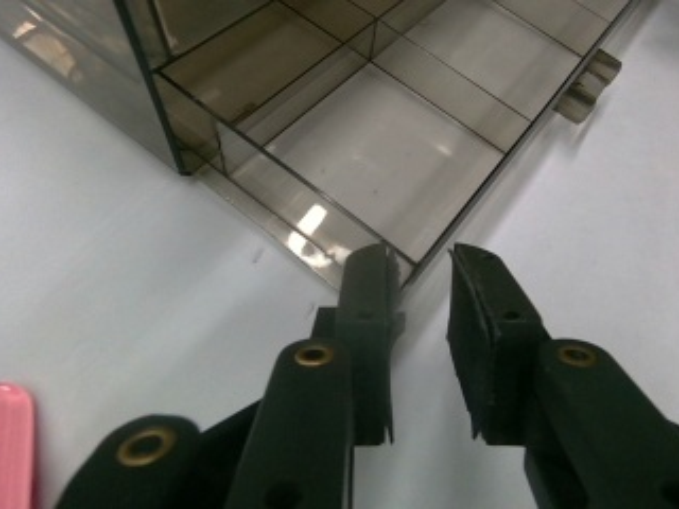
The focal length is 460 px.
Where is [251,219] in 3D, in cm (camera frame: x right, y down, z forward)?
(-2.6, -1.1, 14.1)

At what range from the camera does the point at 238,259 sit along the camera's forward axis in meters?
0.135

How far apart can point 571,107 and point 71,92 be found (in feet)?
0.553

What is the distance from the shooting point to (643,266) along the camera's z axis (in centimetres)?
14.3

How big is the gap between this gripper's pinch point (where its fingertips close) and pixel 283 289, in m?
0.040

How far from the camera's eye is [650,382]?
12.6cm

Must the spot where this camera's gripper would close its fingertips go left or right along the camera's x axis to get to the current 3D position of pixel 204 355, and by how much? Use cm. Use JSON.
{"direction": "left", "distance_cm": 5.4}

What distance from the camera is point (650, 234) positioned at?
149mm

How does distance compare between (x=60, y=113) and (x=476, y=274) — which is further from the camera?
(x=60, y=113)

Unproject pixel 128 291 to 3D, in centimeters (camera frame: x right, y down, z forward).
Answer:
(-5.7, 1.0, 12.8)

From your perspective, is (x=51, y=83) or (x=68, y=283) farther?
(x=51, y=83)

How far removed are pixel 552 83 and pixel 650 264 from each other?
8.2 centimetres

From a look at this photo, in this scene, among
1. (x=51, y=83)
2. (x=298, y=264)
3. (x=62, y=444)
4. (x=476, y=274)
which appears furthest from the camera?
(x=51, y=83)

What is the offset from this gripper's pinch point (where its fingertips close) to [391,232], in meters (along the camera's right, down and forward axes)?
(-0.003, -0.013, 0.029)

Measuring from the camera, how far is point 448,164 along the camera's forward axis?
156 mm

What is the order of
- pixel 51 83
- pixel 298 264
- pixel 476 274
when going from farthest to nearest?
pixel 51 83 > pixel 298 264 > pixel 476 274

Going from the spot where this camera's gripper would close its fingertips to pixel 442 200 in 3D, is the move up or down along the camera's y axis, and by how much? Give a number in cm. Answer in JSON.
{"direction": "up", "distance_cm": 2.4}

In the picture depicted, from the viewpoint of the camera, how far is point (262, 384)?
0.392ft

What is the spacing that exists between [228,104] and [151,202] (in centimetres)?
3.7

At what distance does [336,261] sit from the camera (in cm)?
13.4

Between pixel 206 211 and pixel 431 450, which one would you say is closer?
pixel 431 450

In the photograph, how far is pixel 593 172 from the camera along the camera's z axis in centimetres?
15.9

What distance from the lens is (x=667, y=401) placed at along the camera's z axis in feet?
0.404

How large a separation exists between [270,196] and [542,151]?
0.099 m

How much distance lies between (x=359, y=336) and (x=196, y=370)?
64 mm

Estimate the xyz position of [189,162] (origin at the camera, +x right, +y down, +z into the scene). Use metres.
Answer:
(-0.044, -0.027, 0.139)

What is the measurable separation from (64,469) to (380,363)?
8.4 cm
